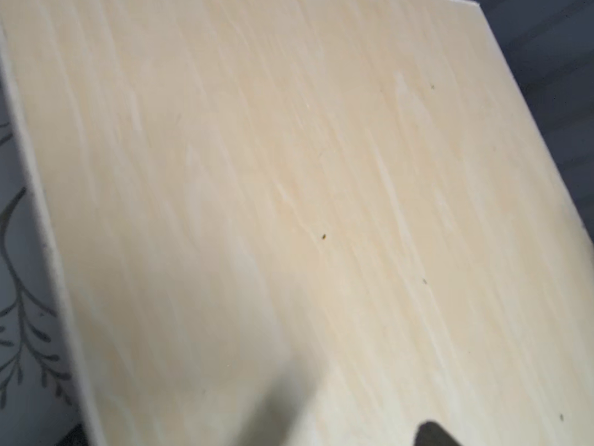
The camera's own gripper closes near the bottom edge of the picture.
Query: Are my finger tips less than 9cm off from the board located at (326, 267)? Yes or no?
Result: Yes
